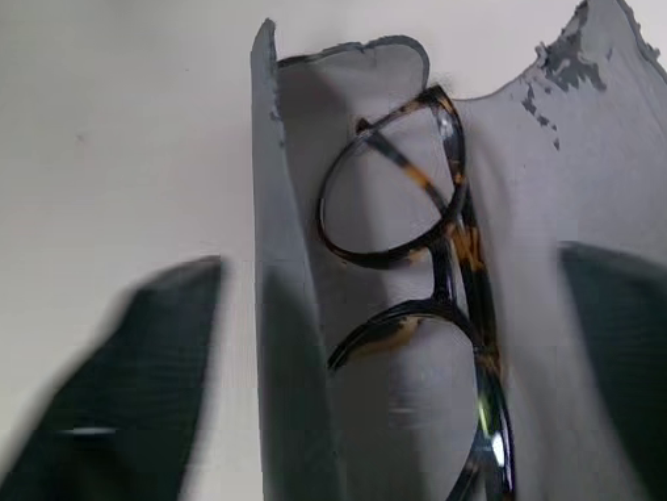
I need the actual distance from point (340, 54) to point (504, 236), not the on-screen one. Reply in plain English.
The Euclidean distance from point (340, 54) to point (504, 236) measures 91 mm.
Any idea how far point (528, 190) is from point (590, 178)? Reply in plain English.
A straight line from point (528, 190) to point (590, 178) would be 18 mm long.
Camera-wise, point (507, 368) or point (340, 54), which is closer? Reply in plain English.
Measured from the camera, the closer of point (507, 368) and point (340, 54) is point (507, 368).
